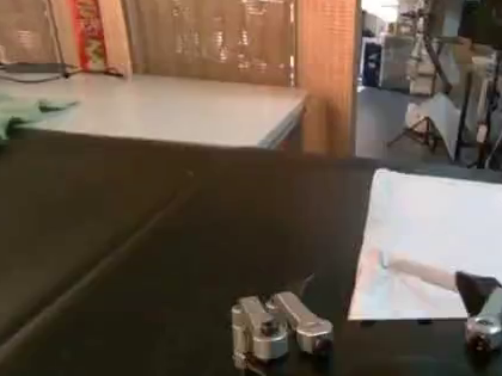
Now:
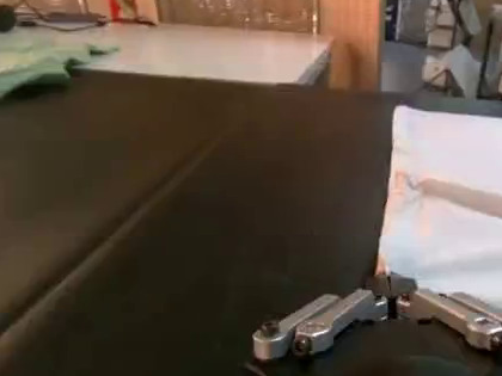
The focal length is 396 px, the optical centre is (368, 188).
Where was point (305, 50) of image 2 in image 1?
[278, 106]
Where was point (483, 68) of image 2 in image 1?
[463, 116]
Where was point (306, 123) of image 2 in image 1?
[261, 197]
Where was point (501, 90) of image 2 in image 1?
[480, 139]
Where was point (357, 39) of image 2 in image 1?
[333, 94]
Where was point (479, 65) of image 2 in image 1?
[459, 112]
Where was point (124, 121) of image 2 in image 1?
[55, 194]
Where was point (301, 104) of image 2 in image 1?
[260, 172]
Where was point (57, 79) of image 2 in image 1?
out of view
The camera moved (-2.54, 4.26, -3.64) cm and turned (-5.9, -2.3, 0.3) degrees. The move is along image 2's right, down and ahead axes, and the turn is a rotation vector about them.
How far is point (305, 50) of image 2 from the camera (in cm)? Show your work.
Same point in image 1: (278, 106)
Lens distortion: small
Corrected for the turn = (278, 106) rotated by (5.9, 2.3, -0.3) degrees = (292, 64)
Parallax in y = 64 − 50 = 14 px
Pixels from centre = 64 − 188 = -124 px
Depth = (focal length × move down − pixels from centre × move ahead) ÷ parallax = (396 × 4.26 − (-124) × (-3.64)) ÷ 14 = (1686.96 − 451.36) ÷ 14 = 1235.6 ÷ 14 = 88.3 cm
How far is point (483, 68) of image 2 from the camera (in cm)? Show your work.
Same point in image 1: (463, 116)
Lens distortion: small
Corrected for the turn = (463, 116) rotated by (5.9, 2.3, -0.3) degrees = (482, 71)
Parallax in y = 71 − 68 = 3 px, too small to triangulate
Estimated depth ≈ 336.9 cm
